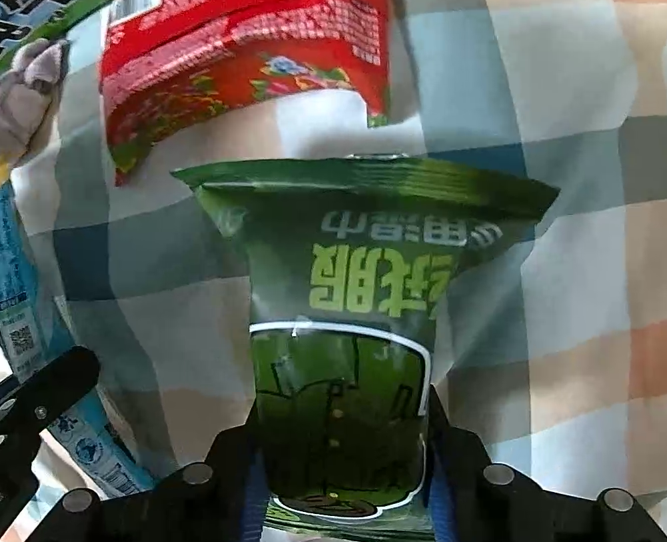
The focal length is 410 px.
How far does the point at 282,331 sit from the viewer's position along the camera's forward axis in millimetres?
86

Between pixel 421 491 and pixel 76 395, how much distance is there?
139mm

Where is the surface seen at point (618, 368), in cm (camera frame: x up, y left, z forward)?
(-3.4, -10.1, 11.8)

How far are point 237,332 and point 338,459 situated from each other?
75 millimetres

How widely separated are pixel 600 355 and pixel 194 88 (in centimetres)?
16.7

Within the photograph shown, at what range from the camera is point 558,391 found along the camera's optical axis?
125mm

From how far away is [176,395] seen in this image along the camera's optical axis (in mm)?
162

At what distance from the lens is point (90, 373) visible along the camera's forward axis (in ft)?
0.484

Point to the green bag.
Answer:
(343, 345)

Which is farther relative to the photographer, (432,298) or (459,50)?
(459,50)

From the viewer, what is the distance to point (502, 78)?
11.2cm

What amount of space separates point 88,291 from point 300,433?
13.3 centimetres

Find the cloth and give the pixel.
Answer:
(650, 238)

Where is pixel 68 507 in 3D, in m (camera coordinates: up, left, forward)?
(-0.048, 0.056, 0.062)

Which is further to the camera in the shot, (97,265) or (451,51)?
(97,265)

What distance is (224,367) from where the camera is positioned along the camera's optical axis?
0.153 m

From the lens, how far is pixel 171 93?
12.6cm

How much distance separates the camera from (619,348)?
11.7 cm

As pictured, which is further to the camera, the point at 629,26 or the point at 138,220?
the point at 138,220
